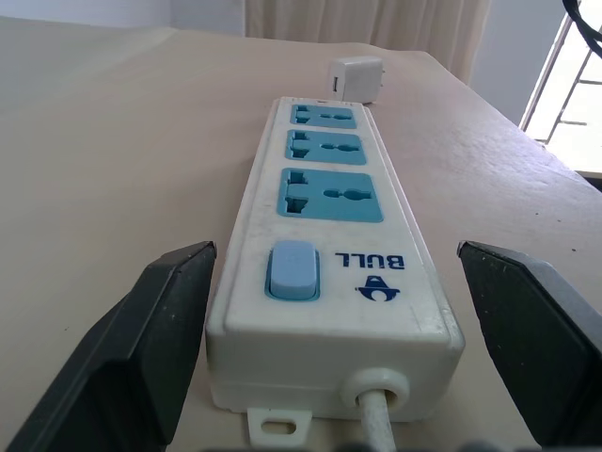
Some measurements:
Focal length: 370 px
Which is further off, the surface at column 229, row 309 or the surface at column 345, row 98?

The surface at column 345, row 98 is deeper.

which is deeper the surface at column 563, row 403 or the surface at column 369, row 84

The surface at column 369, row 84.

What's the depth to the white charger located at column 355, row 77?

Looks like 30.5 centimeters.

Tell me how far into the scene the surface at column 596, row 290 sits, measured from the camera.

The surface at column 596, row 290 sits about 14.9 centimeters away.

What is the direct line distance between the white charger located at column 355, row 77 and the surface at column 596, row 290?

Close to 22.9 centimeters.

